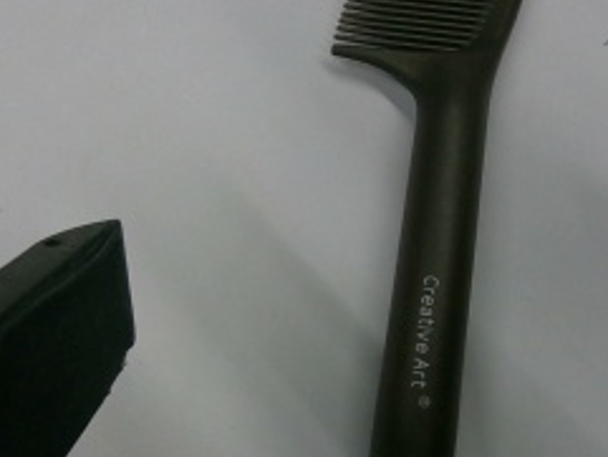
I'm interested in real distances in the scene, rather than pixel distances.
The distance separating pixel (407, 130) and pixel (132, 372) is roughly 9.5 centimetres.
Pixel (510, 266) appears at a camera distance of 14.2 centimetres.
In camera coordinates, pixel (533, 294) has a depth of 14.0 centimetres.
